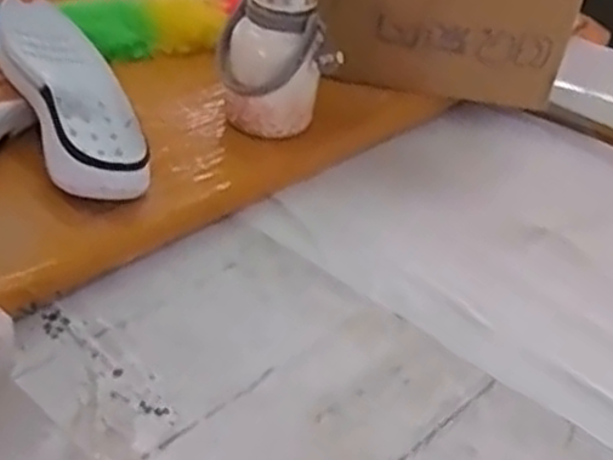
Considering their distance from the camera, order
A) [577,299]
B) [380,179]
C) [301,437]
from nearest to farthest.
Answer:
[301,437] → [577,299] → [380,179]

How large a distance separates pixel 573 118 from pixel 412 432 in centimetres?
61.5

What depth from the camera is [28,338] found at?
28.34 inches

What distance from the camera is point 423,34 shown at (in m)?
1.083

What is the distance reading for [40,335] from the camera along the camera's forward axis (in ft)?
2.367

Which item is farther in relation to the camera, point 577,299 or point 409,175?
point 409,175

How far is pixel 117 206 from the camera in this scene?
819mm

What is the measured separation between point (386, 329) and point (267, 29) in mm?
357

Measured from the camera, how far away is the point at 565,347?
813mm

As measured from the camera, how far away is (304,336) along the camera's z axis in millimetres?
767

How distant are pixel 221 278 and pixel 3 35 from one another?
1.152 ft

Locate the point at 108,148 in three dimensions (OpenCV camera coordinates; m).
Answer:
(-0.190, -0.078, 0.845)

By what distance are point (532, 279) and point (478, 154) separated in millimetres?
226

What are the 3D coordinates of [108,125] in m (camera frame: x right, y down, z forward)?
(-0.195, -0.103, 0.865)

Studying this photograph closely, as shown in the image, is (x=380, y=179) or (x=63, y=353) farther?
(x=380, y=179)

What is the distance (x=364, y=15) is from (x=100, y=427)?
2.070ft

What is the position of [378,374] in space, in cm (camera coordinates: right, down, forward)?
(6.0, 12.1, 74.0)

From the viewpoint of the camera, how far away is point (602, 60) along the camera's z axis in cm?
127.9

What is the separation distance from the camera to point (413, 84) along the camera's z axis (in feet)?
3.664

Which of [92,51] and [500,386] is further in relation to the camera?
[92,51]

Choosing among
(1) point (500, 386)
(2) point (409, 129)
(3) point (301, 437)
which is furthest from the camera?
(2) point (409, 129)

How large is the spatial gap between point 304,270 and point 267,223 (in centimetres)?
7.3

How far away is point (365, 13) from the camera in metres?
1.075
